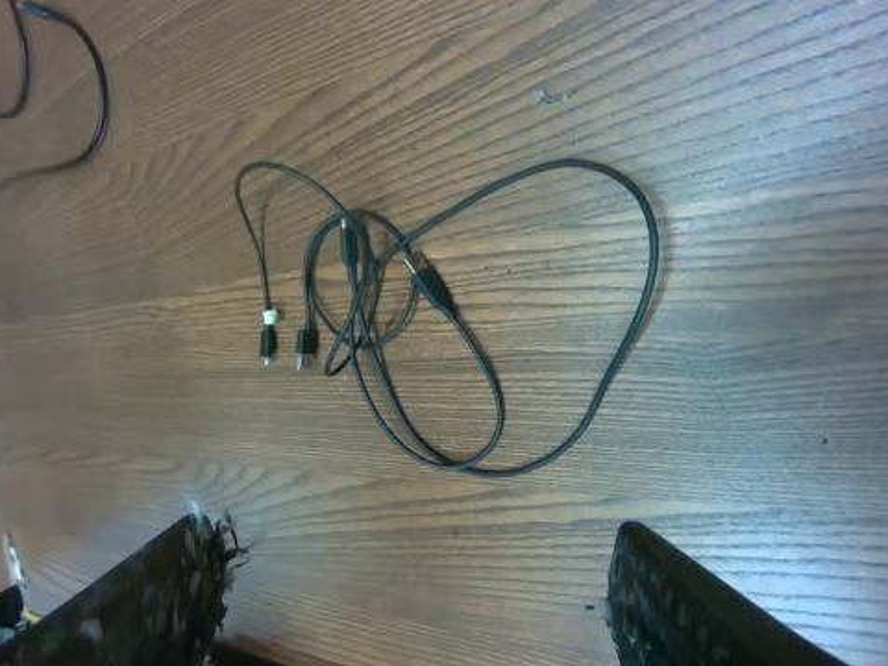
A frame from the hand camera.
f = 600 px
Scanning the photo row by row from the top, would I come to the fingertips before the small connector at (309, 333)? no
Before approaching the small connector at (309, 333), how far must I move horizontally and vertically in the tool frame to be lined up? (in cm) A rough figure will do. left by 9 and down by 12
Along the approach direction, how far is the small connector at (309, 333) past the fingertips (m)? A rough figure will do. 0.34
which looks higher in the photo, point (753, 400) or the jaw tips point (753, 400)
